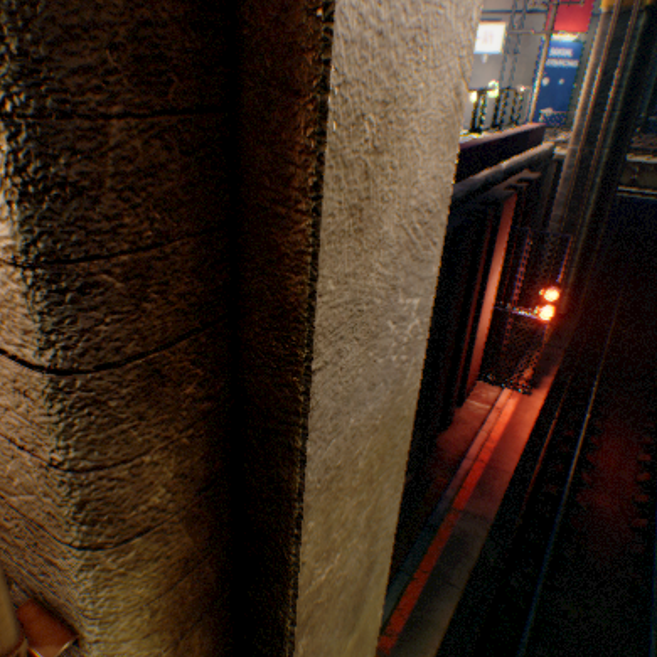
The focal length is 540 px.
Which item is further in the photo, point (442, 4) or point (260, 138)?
point (442, 4)

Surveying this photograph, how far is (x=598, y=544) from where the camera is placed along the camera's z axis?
13.3 metres

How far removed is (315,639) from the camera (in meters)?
3.22

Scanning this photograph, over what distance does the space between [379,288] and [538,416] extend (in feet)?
51.8

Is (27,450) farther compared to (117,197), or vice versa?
(27,450)

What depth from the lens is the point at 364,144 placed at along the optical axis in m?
2.05

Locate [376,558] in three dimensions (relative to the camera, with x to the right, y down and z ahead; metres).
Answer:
(0.34, 1.69, 4.00)

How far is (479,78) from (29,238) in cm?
3441

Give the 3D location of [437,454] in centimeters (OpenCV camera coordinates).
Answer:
(270, 319, 1397)

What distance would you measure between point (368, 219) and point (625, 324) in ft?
88.2

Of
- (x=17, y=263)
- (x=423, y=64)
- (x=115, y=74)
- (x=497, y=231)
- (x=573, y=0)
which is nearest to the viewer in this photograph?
(x=115, y=74)

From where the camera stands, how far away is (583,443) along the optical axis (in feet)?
55.7

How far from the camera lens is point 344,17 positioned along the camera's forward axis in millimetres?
1696

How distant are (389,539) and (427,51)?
11.1 ft

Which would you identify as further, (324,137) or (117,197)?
(324,137)

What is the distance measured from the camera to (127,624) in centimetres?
229

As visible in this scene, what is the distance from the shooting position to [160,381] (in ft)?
6.46

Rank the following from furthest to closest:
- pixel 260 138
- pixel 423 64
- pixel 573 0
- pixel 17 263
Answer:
pixel 573 0 > pixel 423 64 > pixel 260 138 > pixel 17 263

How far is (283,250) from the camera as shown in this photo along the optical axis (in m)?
2.04

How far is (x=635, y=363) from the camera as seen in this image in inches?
873

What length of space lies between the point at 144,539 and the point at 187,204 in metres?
1.38

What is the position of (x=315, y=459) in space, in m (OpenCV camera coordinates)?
(-0.07, 0.60, 2.46)

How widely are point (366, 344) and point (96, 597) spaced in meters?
1.62
